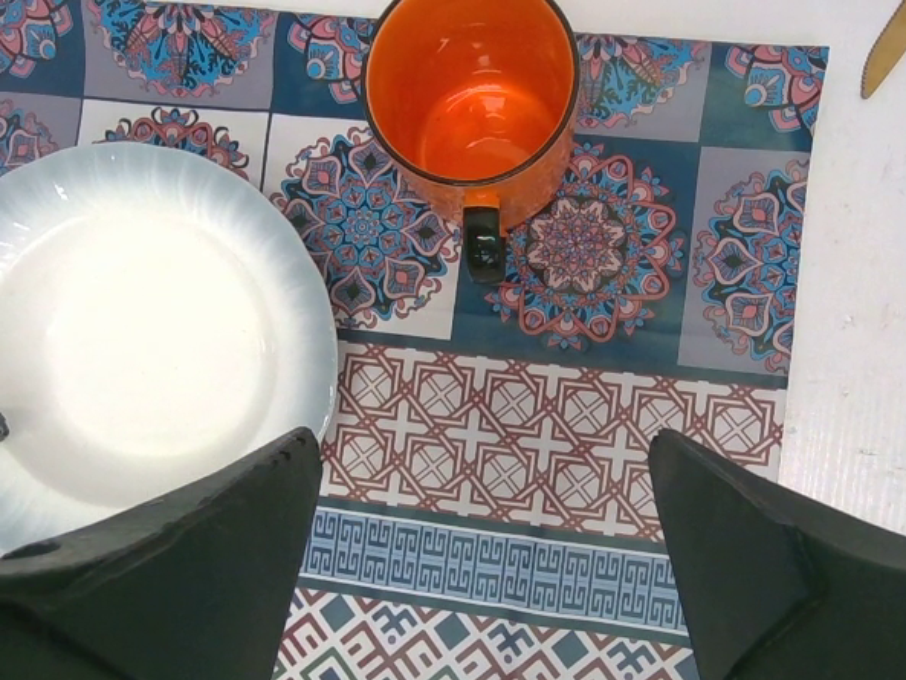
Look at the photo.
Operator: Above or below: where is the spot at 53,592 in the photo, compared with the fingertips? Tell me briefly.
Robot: The spot at 53,592 appears below the fingertips in the photo.
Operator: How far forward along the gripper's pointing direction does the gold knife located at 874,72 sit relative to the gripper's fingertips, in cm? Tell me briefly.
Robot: 22.6 centimeters from the fingertips.
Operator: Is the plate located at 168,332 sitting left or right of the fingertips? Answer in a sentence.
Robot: That's left.
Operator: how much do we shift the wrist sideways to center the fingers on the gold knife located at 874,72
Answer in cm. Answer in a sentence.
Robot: It's 19.6 centimeters right.
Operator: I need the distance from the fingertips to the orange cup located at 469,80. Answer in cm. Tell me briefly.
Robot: 22.3 centimeters in a straight line.
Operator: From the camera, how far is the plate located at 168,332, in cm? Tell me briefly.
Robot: 31.9 centimeters from the camera.
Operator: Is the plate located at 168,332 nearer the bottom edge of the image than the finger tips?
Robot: No.
